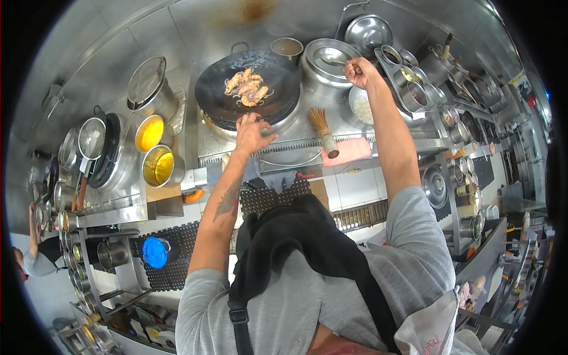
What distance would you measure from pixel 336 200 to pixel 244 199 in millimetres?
777

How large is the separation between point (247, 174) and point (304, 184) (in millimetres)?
852

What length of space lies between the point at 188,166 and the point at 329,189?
3.761 feet

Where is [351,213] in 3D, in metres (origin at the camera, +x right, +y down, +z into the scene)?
(0.607, 0.262, 1.517)

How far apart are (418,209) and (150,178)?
2.918 ft

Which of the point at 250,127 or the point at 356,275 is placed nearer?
the point at 356,275

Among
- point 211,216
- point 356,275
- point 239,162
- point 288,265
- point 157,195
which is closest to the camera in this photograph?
point 356,275

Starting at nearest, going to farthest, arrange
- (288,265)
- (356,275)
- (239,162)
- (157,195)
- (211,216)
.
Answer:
(356,275) < (288,265) < (211,216) < (239,162) < (157,195)

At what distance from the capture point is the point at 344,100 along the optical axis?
0.87m

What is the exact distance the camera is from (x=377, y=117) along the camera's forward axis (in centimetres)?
37.0

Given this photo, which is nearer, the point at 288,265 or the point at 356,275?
the point at 356,275

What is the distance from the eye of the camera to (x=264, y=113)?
2.509ft

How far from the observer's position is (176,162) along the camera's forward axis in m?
0.69

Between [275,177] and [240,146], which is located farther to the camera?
[275,177]

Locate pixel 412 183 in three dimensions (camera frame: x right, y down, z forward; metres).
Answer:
(0.252, 0.000, 0.287)

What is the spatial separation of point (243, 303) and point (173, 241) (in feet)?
5.12

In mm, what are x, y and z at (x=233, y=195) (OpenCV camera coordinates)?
(-120, 28, 428)

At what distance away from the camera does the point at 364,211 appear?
1517 mm

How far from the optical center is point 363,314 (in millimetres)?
162

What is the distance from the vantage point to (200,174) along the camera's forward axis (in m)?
0.71

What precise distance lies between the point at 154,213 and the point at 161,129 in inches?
16.15

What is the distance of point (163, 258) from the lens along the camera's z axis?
1.10 meters

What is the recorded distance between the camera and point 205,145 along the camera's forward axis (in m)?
0.79
